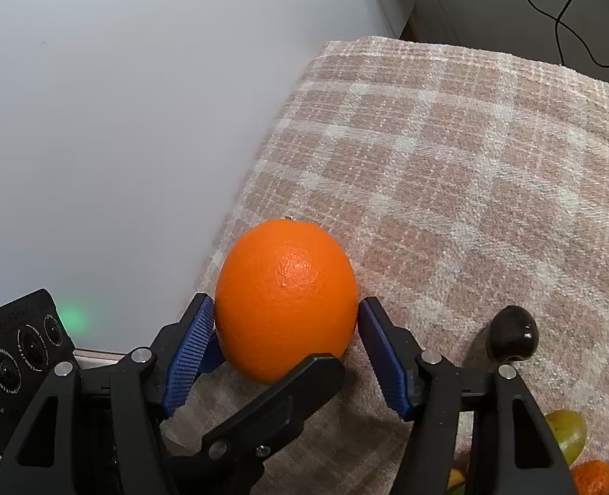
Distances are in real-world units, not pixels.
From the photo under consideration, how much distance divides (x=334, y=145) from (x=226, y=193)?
0.105 metres

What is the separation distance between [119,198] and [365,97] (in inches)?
7.24

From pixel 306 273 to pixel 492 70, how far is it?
16.5 centimetres

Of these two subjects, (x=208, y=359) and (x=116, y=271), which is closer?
(x=208, y=359)

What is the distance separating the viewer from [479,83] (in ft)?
0.404

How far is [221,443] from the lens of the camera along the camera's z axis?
7.1cm

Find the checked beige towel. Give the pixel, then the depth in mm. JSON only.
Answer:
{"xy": [487, 178], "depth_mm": 115}

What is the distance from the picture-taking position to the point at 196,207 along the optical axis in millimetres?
213

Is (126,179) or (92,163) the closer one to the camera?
(92,163)

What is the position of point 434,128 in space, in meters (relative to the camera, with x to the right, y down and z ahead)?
(0.074, -0.065, 0.136)

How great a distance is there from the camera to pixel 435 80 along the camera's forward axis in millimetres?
140

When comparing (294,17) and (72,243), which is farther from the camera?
(294,17)

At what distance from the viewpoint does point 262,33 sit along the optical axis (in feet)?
0.600

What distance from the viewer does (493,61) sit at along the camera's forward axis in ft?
0.389

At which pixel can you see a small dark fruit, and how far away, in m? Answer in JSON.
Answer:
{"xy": [512, 339], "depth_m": 0.083}

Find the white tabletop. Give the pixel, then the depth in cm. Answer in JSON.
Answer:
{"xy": [98, 100], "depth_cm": 12.4}

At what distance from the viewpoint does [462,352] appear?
0.105 metres

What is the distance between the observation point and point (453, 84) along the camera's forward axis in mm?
133

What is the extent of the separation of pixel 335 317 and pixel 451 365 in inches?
1.87

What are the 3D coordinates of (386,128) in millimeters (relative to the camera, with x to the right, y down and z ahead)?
(50, -70, 153)
